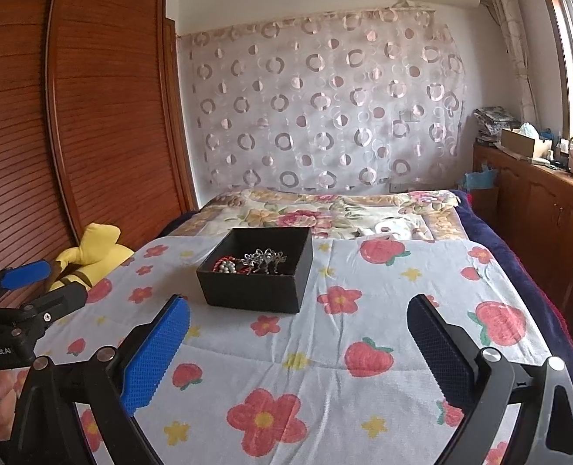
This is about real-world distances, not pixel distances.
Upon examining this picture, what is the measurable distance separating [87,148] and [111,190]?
213mm

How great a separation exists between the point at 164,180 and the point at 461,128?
2.17 m

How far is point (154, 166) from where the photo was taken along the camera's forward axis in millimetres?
1200

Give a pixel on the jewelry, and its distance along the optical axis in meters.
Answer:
(252, 261), 0.375 meters

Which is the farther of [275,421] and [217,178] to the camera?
[217,178]

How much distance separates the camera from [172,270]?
444 millimetres

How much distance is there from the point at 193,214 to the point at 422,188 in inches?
68.64

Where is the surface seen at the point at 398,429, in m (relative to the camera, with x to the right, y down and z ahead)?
(0.090, 0.165, 0.164)

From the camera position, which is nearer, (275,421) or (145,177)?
(275,421)

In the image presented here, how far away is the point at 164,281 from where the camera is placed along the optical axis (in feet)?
1.35

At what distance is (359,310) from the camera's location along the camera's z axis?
1.017 ft

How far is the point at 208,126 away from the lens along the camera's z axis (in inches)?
86.10

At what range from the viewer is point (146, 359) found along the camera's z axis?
73mm

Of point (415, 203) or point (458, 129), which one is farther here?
point (458, 129)

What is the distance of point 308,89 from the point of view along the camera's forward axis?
1894 mm

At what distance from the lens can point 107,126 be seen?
2.826 ft

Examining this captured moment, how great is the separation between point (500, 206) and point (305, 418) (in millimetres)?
1933

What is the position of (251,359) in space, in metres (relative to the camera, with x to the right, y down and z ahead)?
(-0.038, 0.135, 0.260)
